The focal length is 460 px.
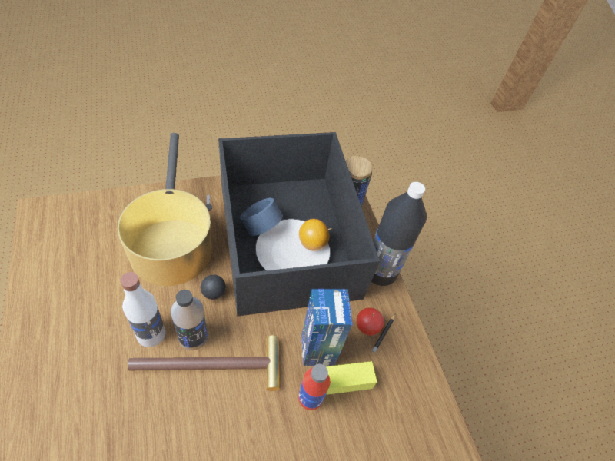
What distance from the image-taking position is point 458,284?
2.247m

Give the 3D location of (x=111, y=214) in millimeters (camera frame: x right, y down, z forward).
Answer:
(-499, -40, 1162)

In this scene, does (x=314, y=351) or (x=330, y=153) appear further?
(x=330, y=153)

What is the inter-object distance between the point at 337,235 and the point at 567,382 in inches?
58.40

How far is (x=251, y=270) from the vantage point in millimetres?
1104

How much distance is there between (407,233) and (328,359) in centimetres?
30.9

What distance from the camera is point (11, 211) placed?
87.65 inches

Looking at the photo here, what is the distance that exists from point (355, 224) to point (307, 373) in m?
0.369

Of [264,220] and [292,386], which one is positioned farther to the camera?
[264,220]

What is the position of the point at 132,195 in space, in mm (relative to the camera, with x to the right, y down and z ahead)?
(-461, -92, 1206)

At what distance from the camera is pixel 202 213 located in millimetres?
1099

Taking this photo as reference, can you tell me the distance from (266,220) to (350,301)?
28.0cm

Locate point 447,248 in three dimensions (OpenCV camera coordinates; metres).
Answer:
(0.728, 0.094, 2.373)

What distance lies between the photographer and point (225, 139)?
1125 millimetres

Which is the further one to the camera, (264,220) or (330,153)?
(330,153)

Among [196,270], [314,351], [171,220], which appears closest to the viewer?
[314,351]

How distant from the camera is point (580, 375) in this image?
202.8 centimetres

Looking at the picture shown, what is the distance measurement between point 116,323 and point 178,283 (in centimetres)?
15.5

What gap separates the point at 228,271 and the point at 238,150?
1.006 feet

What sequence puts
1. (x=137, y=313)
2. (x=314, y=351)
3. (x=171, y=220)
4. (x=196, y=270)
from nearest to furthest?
(x=137, y=313)
(x=314, y=351)
(x=196, y=270)
(x=171, y=220)

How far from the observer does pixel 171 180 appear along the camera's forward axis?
1.096 m

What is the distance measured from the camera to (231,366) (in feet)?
3.093

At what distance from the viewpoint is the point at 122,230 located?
103.4 cm
